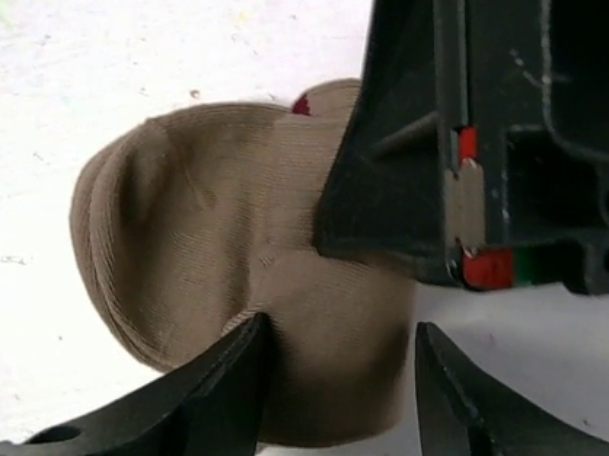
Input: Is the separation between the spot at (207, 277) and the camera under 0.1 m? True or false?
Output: false
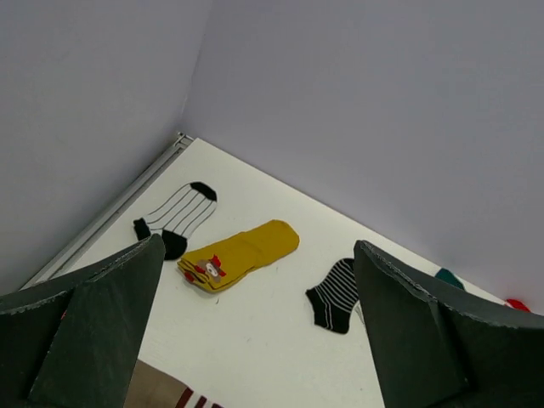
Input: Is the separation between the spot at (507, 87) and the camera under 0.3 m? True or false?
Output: false
